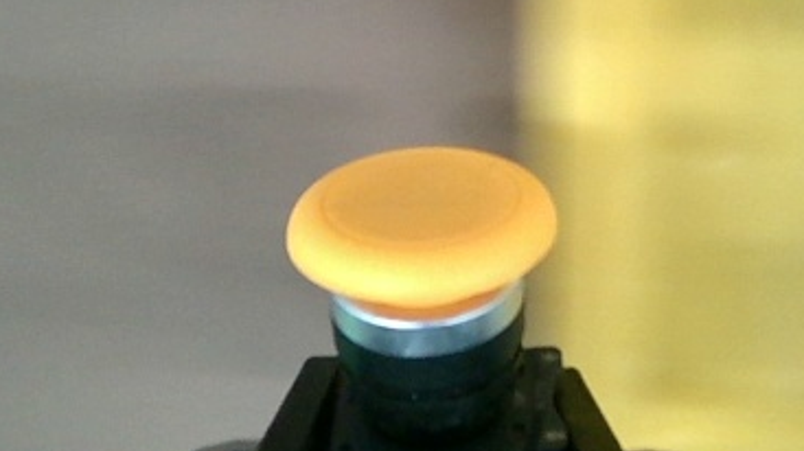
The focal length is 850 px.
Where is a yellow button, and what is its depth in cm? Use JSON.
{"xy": [432, 228], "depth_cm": 11.7}
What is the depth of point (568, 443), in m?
0.13
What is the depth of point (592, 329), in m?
0.21
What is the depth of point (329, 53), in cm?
19.3
